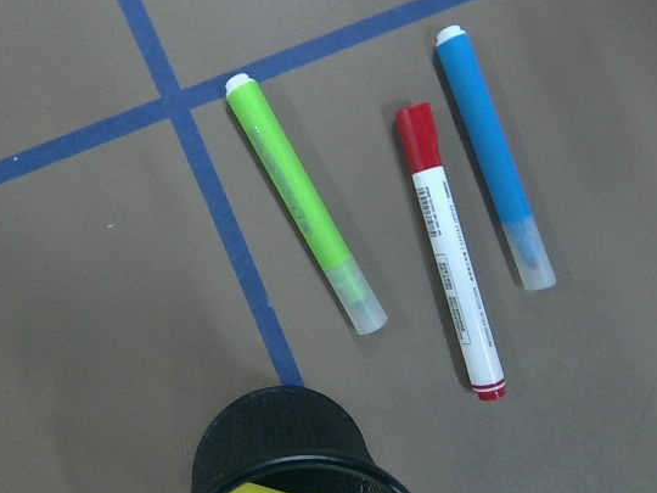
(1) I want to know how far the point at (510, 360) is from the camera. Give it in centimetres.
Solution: 28.5cm
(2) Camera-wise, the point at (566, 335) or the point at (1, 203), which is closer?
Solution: the point at (1, 203)
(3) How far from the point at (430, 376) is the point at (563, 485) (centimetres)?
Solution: 8.8cm
